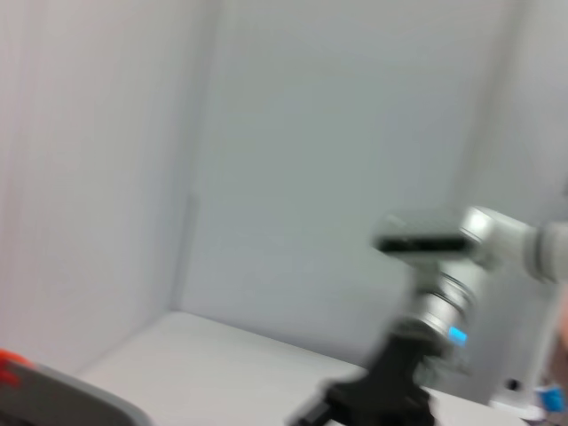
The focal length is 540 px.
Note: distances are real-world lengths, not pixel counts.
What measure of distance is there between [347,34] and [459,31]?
0.501 ft

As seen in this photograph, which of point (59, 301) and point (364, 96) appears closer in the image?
point (59, 301)

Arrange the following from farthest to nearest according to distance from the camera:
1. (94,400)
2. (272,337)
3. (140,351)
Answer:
1. (272,337)
2. (140,351)
3. (94,400)

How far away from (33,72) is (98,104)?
11.1cm

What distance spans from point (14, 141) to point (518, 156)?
63.5 centimetres

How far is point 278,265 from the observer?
0.861 m

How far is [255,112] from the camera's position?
826 mm

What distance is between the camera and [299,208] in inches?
33.00

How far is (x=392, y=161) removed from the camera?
79.8cm

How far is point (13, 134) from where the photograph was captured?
505 mm

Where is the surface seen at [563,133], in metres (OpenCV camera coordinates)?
(0.389, -0.113, 0.747)

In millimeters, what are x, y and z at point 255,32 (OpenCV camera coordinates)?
(-34, -273, 806)

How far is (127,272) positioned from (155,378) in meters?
0.156

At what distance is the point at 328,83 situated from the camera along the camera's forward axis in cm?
79.7

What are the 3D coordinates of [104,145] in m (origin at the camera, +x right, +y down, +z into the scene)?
(-0.206, -0.084, 0.646)

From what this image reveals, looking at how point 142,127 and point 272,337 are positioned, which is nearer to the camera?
point 142,127

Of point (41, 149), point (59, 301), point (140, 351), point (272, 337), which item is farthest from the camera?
point (272, 337)

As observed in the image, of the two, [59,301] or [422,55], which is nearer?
[59,301]

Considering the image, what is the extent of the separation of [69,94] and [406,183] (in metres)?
0.475

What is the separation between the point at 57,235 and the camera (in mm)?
598

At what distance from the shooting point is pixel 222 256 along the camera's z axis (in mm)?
877

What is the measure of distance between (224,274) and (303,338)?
16.3 cm

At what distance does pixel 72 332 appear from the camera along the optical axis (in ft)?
2.189
